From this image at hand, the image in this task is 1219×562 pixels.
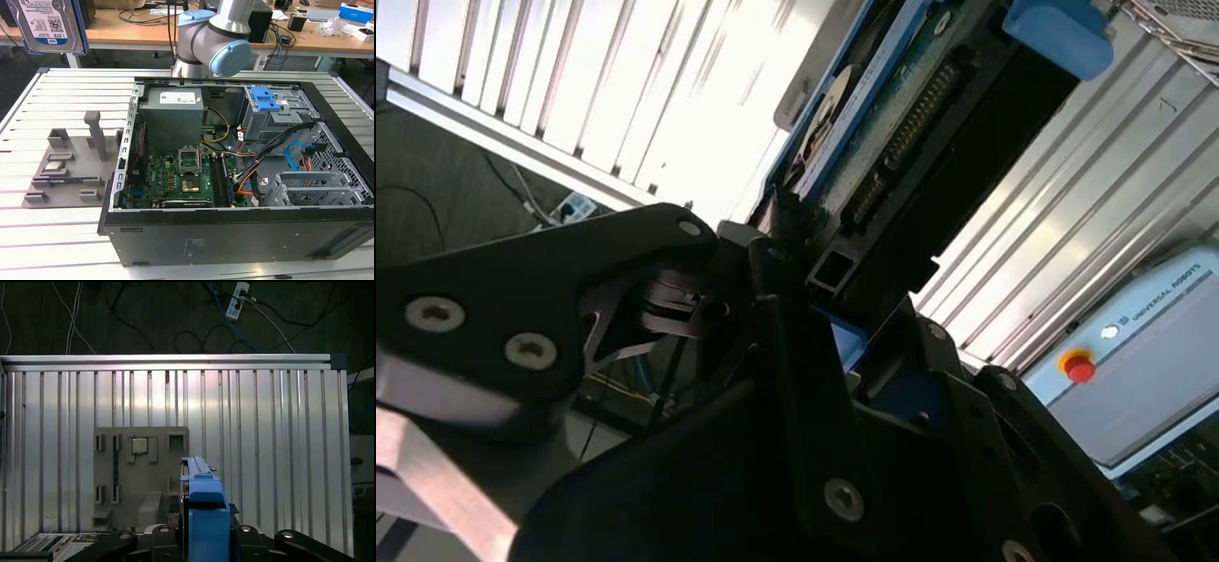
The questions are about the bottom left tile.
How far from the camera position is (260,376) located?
20.93 inches

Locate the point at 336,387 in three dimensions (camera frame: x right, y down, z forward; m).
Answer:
(0.352, -0.087, 0.536)

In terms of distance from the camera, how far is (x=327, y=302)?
1429mm

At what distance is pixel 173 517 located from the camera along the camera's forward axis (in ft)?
0.423

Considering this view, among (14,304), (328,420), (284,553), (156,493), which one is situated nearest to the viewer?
(284,553)

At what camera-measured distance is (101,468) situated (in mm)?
502

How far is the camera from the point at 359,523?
1.346m

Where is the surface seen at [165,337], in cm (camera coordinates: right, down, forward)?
(-11.8, -51.7, 137.4)

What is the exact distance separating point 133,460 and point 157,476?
62mm

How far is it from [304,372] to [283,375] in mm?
53

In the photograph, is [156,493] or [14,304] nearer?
[156,493]

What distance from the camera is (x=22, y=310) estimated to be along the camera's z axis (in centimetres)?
136.9

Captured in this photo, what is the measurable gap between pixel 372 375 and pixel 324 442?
2.905 feet

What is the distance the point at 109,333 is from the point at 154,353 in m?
0.291

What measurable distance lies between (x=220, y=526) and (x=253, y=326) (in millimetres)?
1491

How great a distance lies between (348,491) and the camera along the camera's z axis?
0.527 m

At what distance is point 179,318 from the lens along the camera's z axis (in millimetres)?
1379

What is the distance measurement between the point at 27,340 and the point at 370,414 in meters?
2.118

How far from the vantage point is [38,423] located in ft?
1.674

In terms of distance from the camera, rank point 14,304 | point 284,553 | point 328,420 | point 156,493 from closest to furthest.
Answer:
point 284,553
point 156,493
point 328,420
point 14,304

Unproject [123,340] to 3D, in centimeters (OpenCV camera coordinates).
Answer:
(-36.7, -50.2, 136.7)

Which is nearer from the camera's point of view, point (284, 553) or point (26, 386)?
point (284, 553)

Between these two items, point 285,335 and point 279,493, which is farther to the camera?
point 285,335
